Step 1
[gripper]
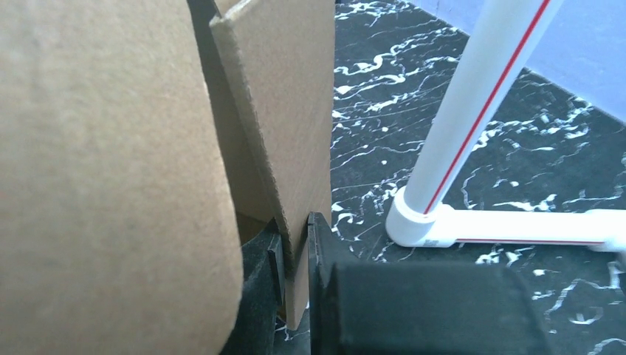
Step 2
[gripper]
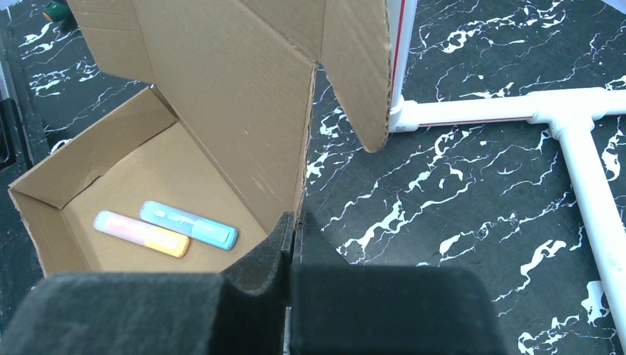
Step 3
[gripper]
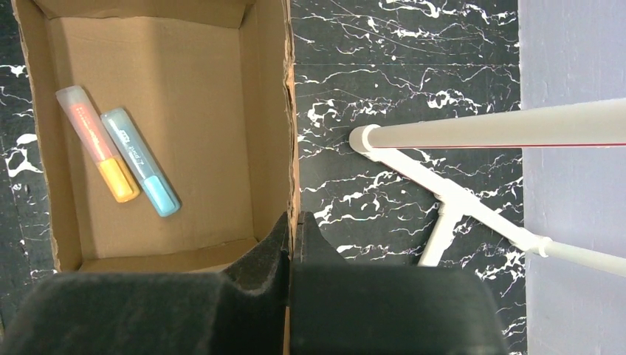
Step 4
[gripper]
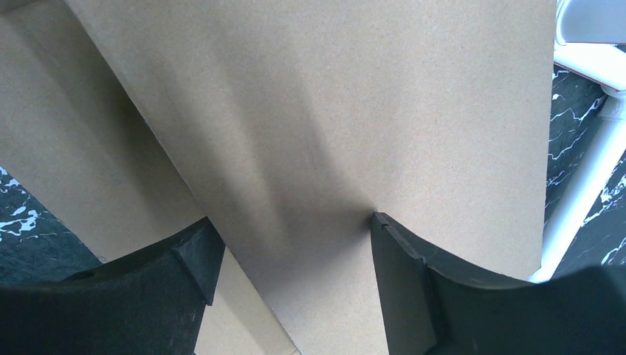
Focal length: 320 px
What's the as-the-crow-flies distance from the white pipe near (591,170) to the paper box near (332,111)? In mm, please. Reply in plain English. Straight-line distance, the white pipe near (591,170) to the paper box near (332,111): 310 mm.
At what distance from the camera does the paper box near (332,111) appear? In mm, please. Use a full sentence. Along the camera's viewing axis, the paper box near (332,111) is 115 mm out.
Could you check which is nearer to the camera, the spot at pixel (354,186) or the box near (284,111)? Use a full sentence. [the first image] In the comparison between the spot at pixel (354,186) and the box near (284,111), the closer to the camera is the box near (284,111).
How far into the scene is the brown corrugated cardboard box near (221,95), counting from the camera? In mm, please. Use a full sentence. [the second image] Looking through the camera, the brown corrugated cardboard box near (221,95) is about 214 mm away.
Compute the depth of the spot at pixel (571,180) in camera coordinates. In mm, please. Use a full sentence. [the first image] The spot at pixel (571,180) is at a depth of 311 mm.
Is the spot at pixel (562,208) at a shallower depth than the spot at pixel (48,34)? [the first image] No
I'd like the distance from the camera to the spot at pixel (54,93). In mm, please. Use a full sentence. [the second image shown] The estimated depth of the spot at pixel (54,93) from the camera is 470 mm.
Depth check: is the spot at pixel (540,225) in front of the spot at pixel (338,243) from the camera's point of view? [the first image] No
